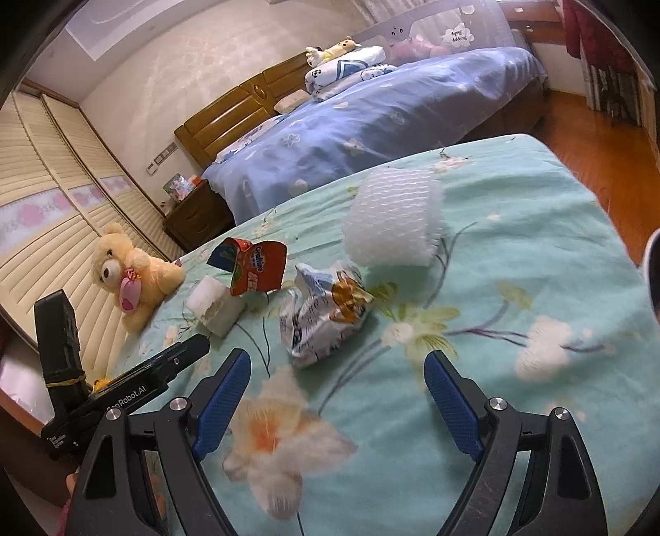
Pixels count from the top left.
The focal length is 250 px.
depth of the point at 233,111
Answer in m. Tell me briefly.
About 1.78 m from the camera.
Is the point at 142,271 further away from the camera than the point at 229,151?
no
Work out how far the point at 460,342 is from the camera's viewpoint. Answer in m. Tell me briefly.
Depth: 0.12 m.
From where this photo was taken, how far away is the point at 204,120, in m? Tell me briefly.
Roughly 1.70 m from the viewpoint.
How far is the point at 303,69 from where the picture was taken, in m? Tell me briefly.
Approximately 1.87 m.
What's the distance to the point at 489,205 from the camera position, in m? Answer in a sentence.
That's 0.17 m.
